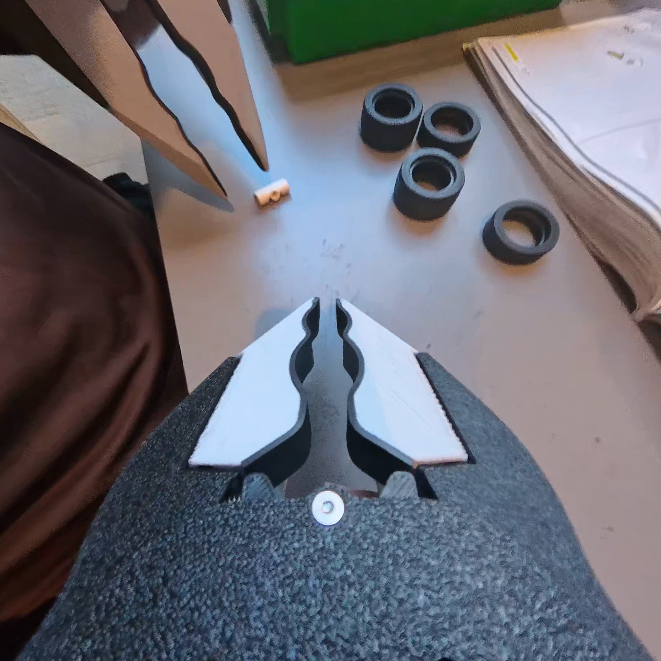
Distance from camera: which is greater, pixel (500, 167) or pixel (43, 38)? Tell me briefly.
Farther: pixel (500, 167)
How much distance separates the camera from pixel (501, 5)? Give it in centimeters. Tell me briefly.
About 24.8 centimeters.
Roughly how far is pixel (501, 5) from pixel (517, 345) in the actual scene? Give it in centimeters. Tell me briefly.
Straight line: 31.2 centimeters.
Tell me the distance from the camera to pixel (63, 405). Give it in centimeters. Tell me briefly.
Approximately 14.9 centimeters.
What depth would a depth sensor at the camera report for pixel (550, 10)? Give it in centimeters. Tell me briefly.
26.4 centimeters, roughly.
